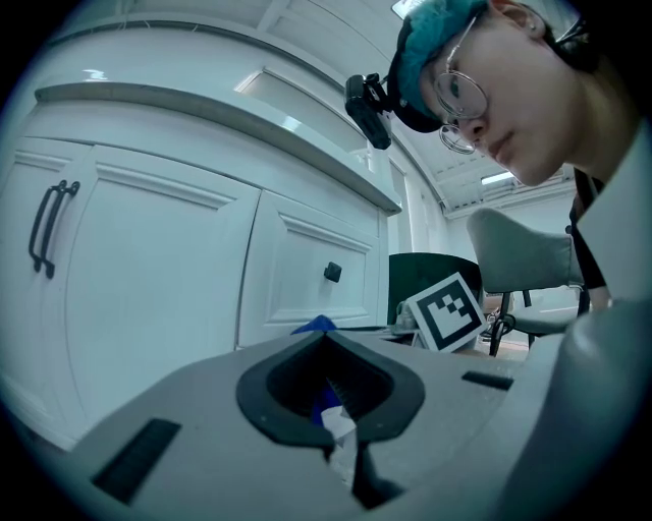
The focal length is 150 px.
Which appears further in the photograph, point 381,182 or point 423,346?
point 381,182

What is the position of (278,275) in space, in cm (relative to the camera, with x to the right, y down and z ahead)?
(-6.6, 2.3, 22.0)

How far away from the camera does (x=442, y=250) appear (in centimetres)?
292.6

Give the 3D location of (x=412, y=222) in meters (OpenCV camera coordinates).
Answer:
(1.402, -0.594, 2.203)

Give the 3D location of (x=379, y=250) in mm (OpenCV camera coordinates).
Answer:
(144, -23, 381)

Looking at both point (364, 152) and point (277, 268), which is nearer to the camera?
point (277, 268)

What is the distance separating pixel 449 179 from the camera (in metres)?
2.427

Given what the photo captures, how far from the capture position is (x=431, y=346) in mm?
113

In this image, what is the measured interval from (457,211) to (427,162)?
1.890 meters

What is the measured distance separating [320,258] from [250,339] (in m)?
0.169

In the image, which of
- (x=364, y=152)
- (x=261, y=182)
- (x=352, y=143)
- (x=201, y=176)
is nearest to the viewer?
(x=201, y=176)

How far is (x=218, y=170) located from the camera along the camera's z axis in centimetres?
17.7

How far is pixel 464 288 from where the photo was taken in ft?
0.402

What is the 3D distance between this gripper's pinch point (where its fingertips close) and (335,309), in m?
0.176

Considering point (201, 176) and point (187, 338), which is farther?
point (201, 176)

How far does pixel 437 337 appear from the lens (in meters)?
0.114

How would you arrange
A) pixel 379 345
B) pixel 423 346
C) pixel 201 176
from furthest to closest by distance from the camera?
pixel 201 176 > pixel 423 346 > pixel 379 345

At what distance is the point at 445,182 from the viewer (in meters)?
2.595

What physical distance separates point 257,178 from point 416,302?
0.269 meters

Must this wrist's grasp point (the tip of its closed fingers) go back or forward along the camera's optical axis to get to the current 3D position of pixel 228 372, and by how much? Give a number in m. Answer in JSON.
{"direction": "back", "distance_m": 0.058}

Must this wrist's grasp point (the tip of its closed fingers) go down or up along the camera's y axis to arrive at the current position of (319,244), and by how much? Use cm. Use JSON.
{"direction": "up", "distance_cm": 8.0}

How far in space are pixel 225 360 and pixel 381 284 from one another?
0.368 metres

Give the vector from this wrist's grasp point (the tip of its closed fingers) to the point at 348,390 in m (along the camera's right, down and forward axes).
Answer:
(0.007, 0.026, -0.034)

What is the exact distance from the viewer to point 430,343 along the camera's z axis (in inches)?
4.50

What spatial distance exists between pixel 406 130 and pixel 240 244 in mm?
2930

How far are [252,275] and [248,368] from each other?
15.4 centimetres

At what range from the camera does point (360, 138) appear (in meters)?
1.687
